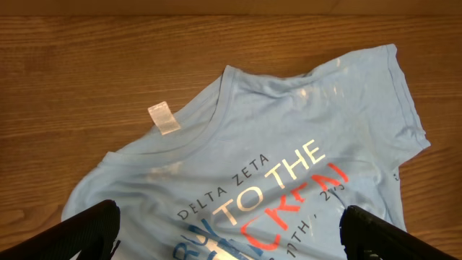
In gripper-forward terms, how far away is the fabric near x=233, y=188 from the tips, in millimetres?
181 millimetres
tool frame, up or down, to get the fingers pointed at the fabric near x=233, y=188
down
